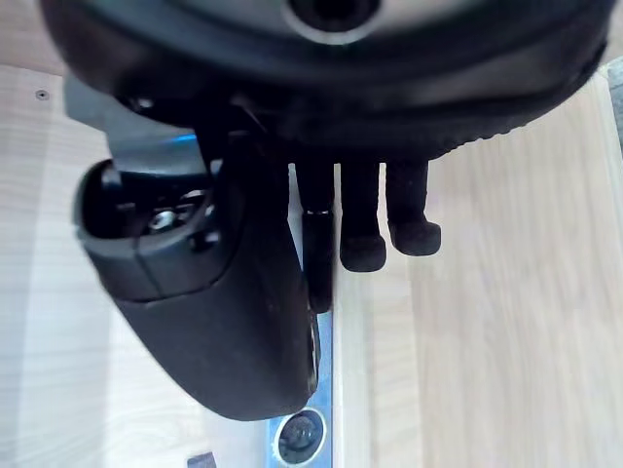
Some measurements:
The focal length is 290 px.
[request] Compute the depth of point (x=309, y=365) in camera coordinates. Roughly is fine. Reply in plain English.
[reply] The distance from the camera to point (x=309, y=365) is 86 mm.
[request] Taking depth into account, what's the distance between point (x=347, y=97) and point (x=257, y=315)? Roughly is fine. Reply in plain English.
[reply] The segment joining point (x=347, y=97) and point (x=257, y=315) has a length of 44 mm.
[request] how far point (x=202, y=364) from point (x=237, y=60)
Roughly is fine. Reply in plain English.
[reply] The estimated distance from point (x=237, y=60) to point (x=202, y=364) is 59 mm.
